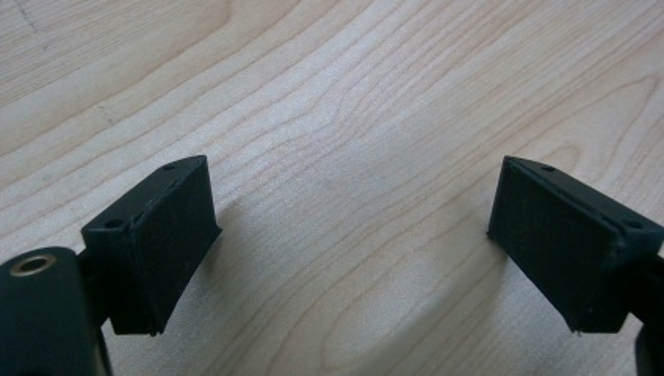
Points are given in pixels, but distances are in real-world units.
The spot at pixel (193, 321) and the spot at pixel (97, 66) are 99 mm apart.
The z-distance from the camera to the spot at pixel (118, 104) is 116 mm.
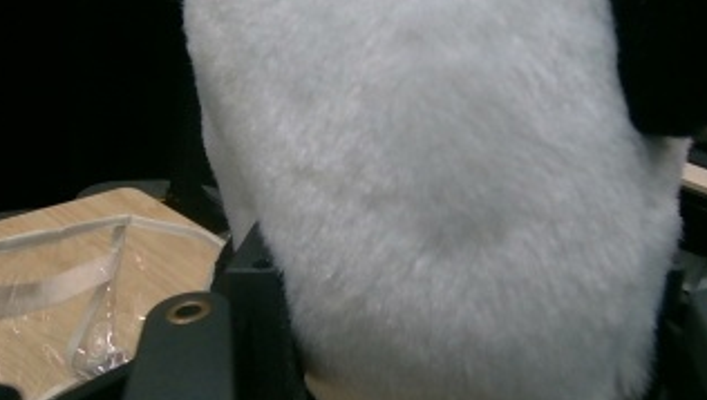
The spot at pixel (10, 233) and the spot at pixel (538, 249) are 743 mm apart.
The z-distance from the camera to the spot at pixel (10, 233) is 645 mm.
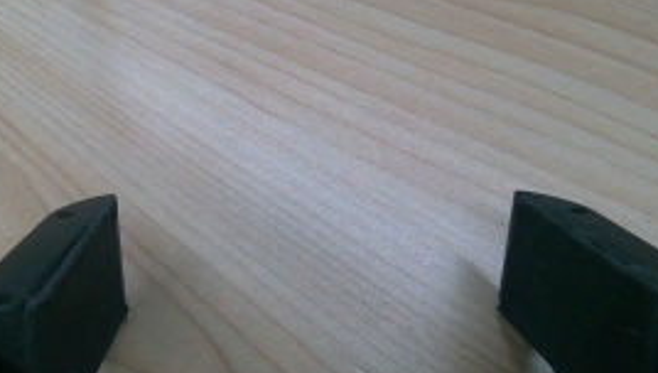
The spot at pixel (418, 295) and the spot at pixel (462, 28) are 75 mm apart.
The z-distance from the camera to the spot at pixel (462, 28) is 145 mm.
